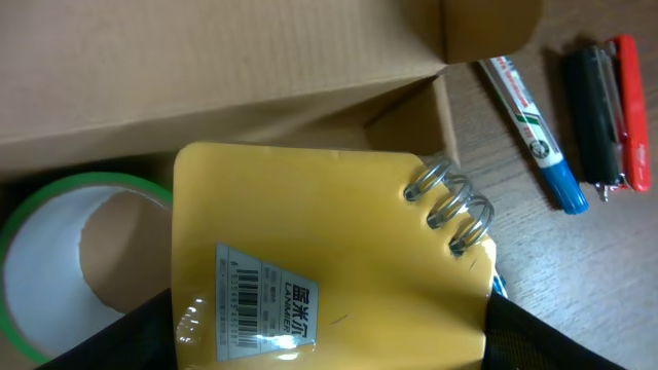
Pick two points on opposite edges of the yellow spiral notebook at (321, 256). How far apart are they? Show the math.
True size ≈ 7.8 cm
Edge pixels: (172, 256), (496, 256)
Size in the image = 496 − 172 = 324 px
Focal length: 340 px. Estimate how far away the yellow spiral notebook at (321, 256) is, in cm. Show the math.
Distance = focal length × true size / size in the image = 340 × 7.8 / 324 = 8.2 cm
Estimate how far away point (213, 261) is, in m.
0.079
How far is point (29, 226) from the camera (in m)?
0.146
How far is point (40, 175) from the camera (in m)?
0.149
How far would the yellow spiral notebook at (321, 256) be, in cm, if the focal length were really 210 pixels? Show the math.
Distance = focal length × true size / size in the image = 210 × 7.8 / 324 = 5.1 cm
